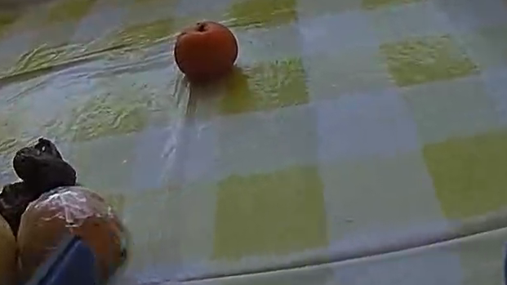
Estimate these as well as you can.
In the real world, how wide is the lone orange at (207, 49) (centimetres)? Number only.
4.7
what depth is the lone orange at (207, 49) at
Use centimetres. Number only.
34.6
